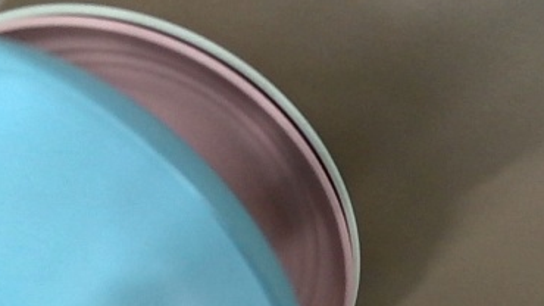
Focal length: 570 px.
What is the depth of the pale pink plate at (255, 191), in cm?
18.1
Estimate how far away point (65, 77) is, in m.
0.141
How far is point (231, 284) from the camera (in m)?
0.176
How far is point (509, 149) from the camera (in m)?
0.209
